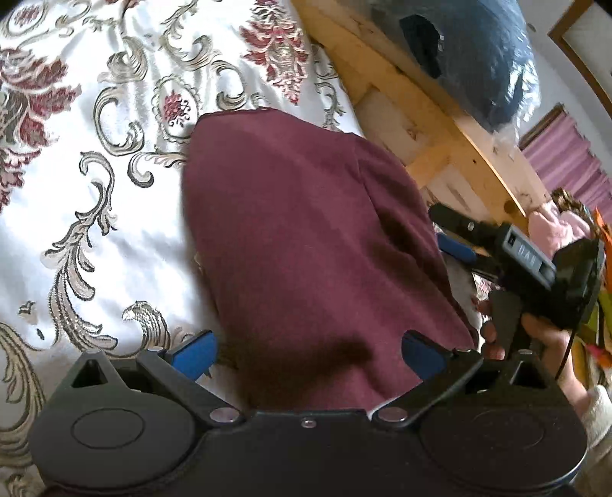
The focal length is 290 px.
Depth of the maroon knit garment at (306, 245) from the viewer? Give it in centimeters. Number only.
19.5
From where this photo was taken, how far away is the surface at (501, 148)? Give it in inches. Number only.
15.4
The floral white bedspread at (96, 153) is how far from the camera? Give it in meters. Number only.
0.173
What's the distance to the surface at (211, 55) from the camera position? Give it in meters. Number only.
0.258
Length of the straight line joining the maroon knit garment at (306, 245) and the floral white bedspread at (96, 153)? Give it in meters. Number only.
0.189
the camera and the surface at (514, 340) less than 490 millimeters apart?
yep
